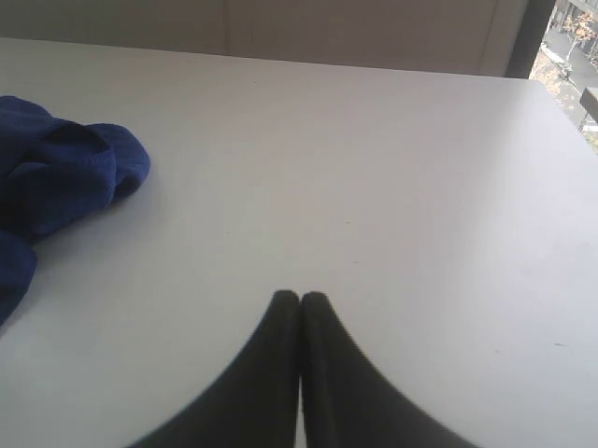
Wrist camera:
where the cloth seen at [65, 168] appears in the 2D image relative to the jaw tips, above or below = Above.
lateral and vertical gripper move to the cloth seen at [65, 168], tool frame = Left: 17 cm, then down: 2 cm.
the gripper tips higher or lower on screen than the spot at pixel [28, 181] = Lower.
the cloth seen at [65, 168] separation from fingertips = 28 cm.
